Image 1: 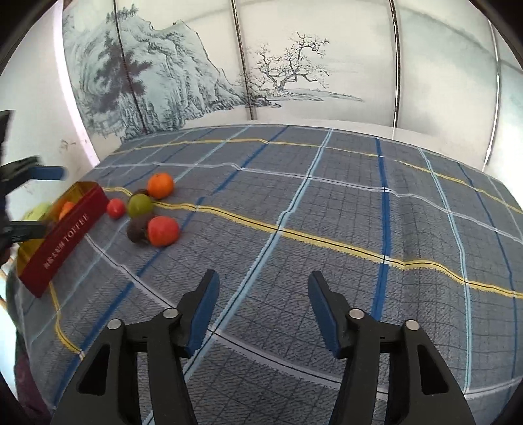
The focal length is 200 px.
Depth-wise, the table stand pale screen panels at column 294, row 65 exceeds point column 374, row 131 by 9.0 cm.
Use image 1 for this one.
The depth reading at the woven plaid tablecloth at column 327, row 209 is 21.1 cm.
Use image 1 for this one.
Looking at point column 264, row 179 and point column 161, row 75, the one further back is point column 161, row 75.
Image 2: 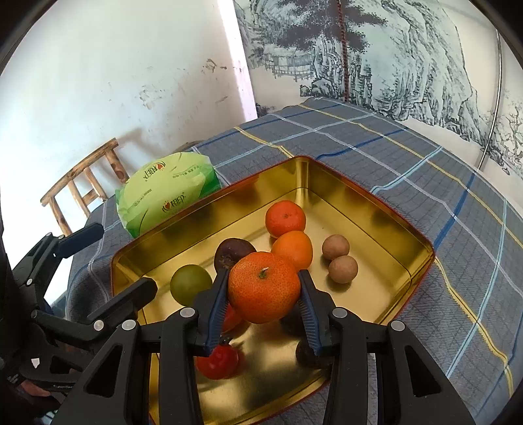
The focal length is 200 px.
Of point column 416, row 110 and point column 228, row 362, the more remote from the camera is point column 416, row 110.
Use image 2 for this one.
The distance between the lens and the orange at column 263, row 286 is 9.4 cm.
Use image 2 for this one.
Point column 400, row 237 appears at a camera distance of 14.8 cm.
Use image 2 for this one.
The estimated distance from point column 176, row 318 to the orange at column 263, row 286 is 4.4 cm.
